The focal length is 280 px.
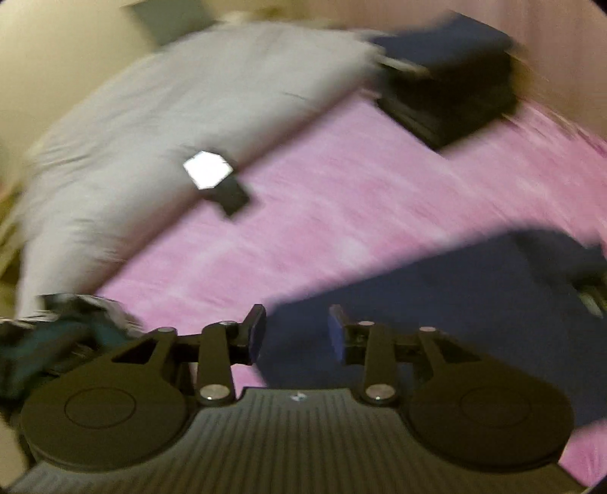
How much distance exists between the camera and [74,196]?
22.97 inches

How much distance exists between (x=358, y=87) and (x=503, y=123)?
38.7 cm

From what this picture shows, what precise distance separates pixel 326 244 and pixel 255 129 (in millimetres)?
314

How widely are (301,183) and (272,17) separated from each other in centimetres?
171.3

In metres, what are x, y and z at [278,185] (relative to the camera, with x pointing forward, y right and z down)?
(0.549, -0.040, -0.117)

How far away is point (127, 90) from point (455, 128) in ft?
3.72

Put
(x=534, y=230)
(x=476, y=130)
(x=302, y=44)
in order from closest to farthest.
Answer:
(x=534, y=230) → (x=476, y=130) → (x=302, y=44)

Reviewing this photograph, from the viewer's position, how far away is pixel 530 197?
36.4 centimetres

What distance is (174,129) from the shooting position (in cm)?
65.0

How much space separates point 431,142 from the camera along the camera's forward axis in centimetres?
48.6

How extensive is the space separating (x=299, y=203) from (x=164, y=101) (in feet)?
2.35

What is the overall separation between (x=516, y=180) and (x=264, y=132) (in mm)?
527

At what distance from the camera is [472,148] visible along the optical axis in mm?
466

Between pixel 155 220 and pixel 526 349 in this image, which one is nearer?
pixel 526 349

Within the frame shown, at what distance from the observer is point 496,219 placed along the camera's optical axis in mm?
372

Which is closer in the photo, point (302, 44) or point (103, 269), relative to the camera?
point (103, 269)

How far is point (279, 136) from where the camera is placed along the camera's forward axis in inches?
23.89

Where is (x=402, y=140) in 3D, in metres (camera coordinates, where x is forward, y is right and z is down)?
(0.534, 0.218, -0.218)

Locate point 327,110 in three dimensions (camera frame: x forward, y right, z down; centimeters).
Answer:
(64.4, 7.2, -33.4)

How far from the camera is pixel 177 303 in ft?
1.50

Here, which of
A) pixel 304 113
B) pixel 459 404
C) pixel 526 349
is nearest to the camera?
pixel 459 404

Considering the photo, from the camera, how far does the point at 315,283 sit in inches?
15.84

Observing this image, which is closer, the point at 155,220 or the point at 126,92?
the point at 155,220
